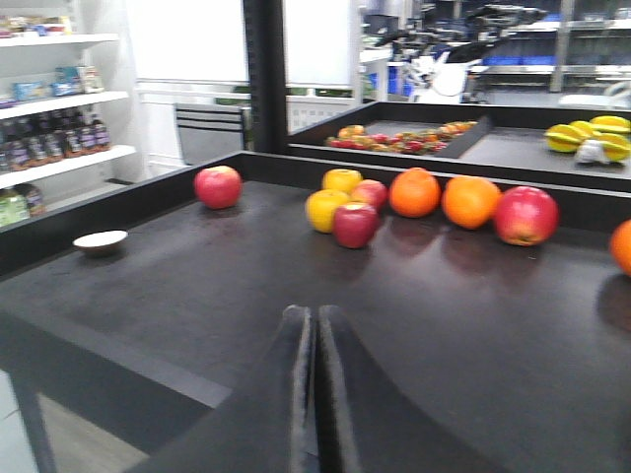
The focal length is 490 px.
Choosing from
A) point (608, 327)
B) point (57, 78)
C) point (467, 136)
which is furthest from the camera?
point (57, 78)

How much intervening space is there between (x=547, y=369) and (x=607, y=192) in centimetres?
45.5

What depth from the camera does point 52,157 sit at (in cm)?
253.9

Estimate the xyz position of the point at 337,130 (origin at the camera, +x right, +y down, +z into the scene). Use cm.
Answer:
(8.2, -30.8, 162.5)

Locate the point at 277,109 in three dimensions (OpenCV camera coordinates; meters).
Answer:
(-0.088, -0.281, 1.211)

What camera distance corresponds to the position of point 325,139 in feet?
5.115

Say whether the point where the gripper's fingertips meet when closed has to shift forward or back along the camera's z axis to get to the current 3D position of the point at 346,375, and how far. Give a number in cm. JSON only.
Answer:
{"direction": "back", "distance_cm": 3.5}

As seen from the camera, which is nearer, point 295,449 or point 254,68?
point 295,449

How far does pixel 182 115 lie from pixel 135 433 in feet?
6.514

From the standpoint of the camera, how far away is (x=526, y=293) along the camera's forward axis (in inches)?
26.83

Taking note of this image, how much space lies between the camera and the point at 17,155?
240.4 centimetres

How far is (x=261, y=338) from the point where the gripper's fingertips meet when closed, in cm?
49.5

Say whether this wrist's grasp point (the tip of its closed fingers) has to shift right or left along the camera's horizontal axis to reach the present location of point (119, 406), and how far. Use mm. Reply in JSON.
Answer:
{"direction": "left", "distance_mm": 189}

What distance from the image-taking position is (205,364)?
55.6cm

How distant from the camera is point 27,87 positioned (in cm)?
255.2

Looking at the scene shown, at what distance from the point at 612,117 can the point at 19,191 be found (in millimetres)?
2572

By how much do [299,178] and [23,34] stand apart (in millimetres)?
1967

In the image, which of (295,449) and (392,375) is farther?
(392,375)

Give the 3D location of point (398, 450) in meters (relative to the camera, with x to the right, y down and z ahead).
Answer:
(0.011, 0.029, 0.063)

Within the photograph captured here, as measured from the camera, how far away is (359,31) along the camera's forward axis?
5.724 feet

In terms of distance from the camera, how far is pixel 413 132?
1548mm

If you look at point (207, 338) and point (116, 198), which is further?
point (116, 198)

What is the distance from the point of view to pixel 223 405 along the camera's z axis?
7.4cm

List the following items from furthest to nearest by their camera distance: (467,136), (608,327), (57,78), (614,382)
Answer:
(57,78) > (467,136) > (608,327) > (614,382)

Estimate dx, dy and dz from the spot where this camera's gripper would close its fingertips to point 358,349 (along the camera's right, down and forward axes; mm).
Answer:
(9, -5, -24)

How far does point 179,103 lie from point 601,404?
2.173 m

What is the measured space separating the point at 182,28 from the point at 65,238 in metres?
1.605
